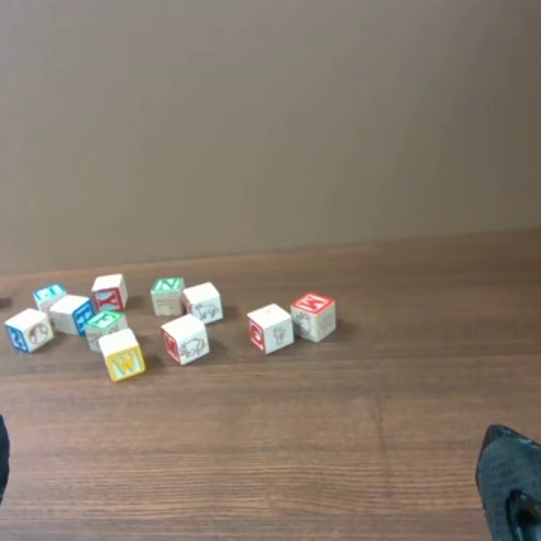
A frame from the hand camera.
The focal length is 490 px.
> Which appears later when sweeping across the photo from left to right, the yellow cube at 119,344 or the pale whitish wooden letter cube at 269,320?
the pale whitish wooden letter cube
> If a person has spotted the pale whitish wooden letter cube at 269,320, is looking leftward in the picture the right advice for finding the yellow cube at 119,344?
yes
